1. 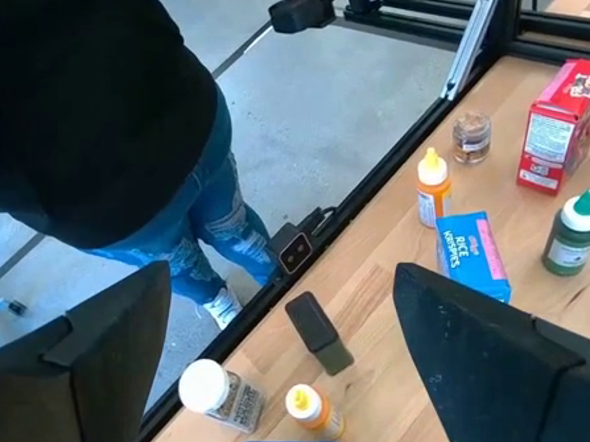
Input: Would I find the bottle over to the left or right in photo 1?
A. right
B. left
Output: A. right
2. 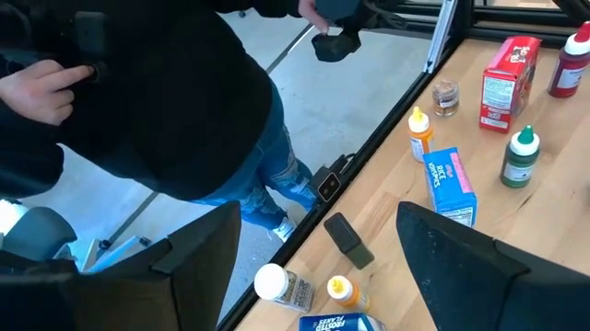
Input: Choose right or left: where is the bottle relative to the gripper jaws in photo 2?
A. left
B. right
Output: B. right
